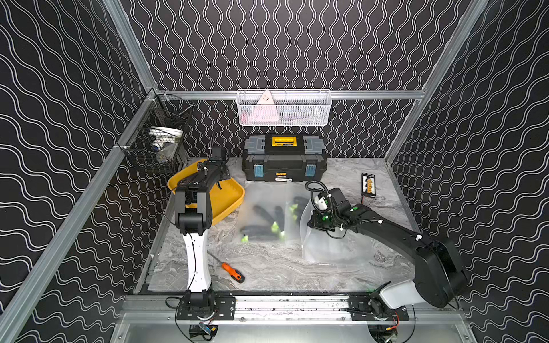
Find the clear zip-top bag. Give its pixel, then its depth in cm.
(261, 219), 97.5 cm
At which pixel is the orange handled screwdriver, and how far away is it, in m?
(235, 274), 0.808 m
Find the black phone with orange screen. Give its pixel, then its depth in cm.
(367, 180), 111.1 cm
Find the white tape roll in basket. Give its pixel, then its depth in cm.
(161, 135), 80.7 cm
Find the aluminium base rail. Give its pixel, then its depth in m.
(141, 309), 0.768 m
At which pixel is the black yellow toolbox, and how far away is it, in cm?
(277, 158), 99.9 cm
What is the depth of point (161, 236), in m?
0.98
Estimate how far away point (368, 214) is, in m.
0.61
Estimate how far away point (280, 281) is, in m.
0.82
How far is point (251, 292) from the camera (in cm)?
80.8
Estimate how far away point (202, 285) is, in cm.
64.9
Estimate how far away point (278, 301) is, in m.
0.79
